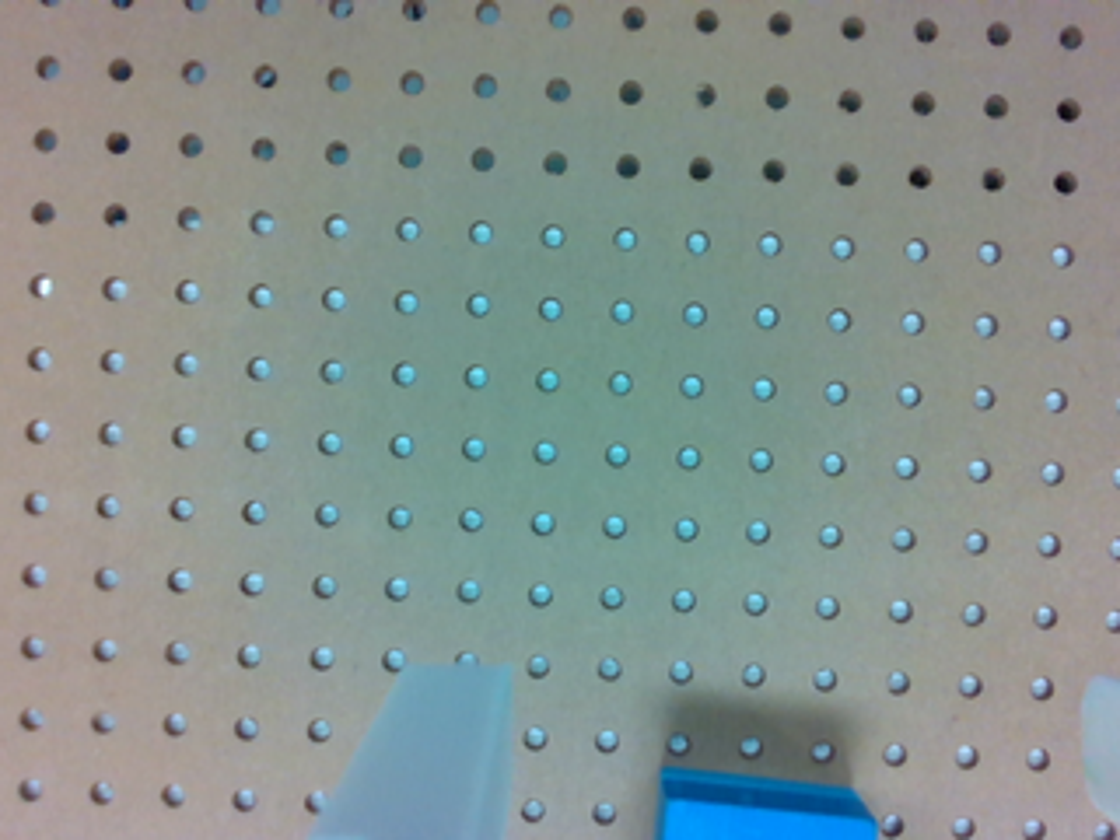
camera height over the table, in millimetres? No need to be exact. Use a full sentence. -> The camera is 374 millimeters above the table.
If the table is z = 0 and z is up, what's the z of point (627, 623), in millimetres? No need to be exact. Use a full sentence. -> Relative to the table, the height of point (627, 623) is 0 millimeters.
